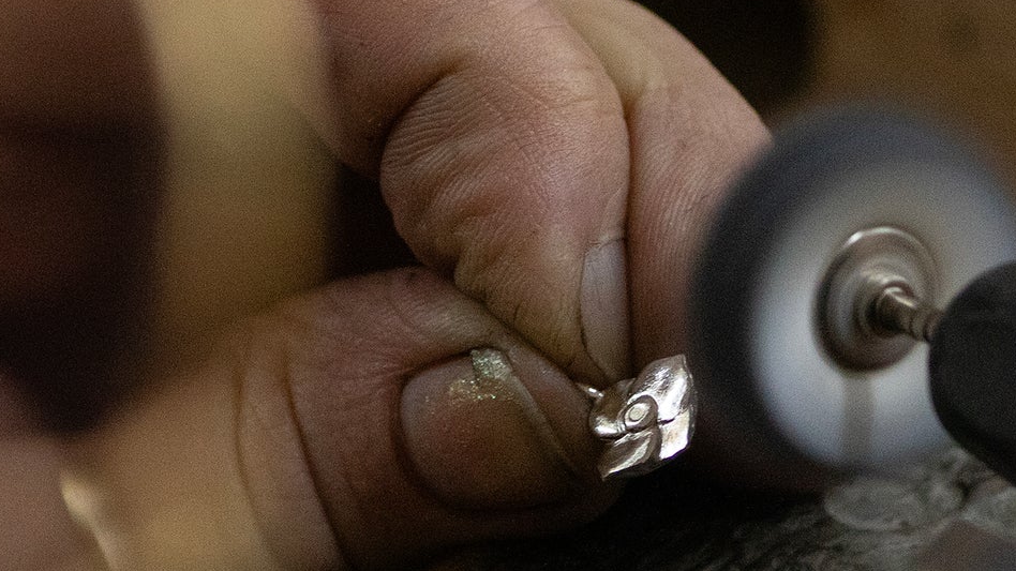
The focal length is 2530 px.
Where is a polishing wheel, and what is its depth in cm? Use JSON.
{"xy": [840, 285], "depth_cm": 23.0}
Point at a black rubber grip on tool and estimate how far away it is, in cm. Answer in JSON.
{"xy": [1014, 356], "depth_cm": 21.1}
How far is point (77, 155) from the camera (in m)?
0.28
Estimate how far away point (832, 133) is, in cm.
22.3
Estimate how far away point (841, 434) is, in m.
0.24
